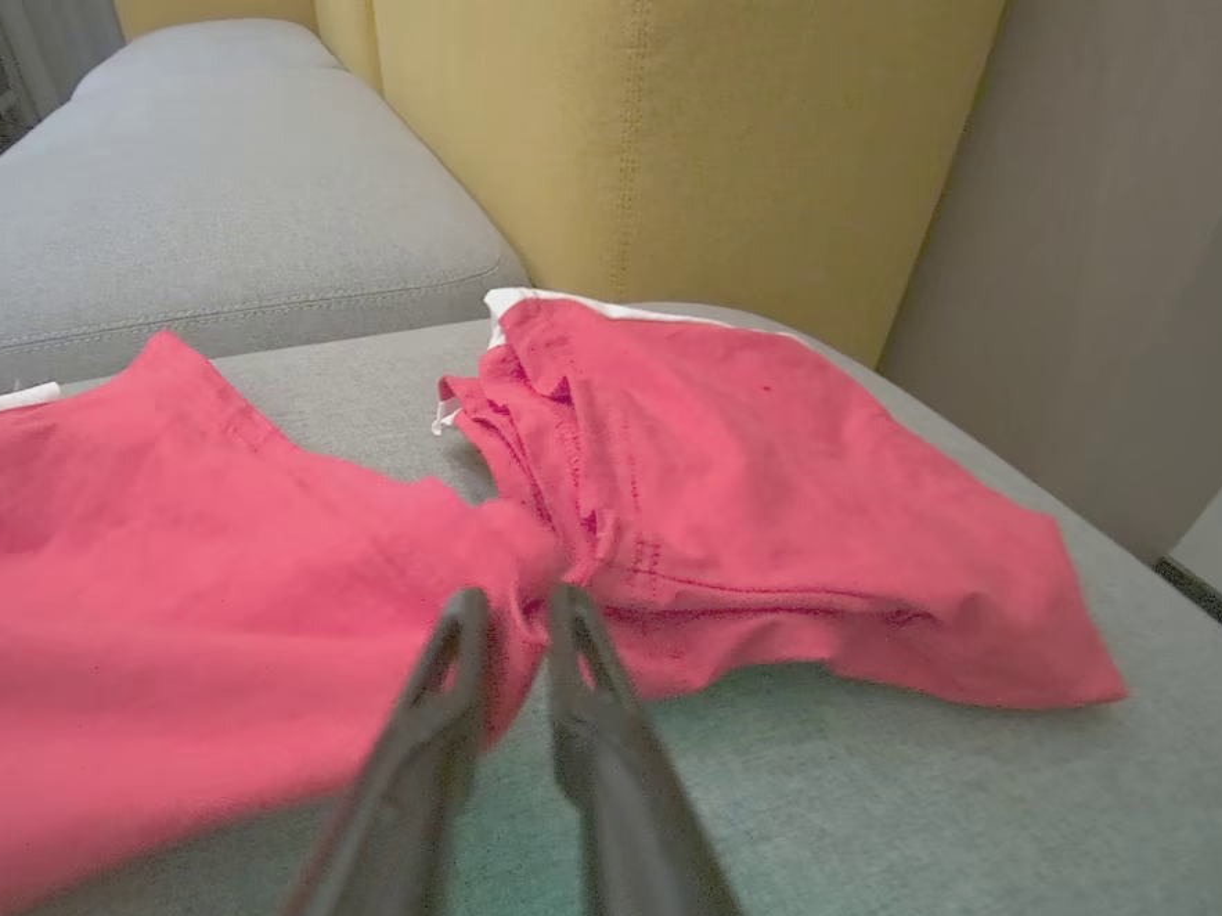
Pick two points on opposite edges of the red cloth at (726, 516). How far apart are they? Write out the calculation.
Physical span ≈ 15.8 cm
Edges: (494, 476), (1076, 577)
Span in the image = √((1076 − 494)² + (577 − 476)²) = 591 px
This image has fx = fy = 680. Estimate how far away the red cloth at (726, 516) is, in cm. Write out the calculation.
Depth = focal length × physical span / span in the image = 680 × 15.8 / 591 = 18.2 cm
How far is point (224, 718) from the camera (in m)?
0.14
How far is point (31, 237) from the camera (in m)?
0.53
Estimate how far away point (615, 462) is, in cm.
18.8
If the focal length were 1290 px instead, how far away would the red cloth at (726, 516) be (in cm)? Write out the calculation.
Depth = focal length × physical span / span in the image = 1290 × 15.8 / 591 = 34.5 cm
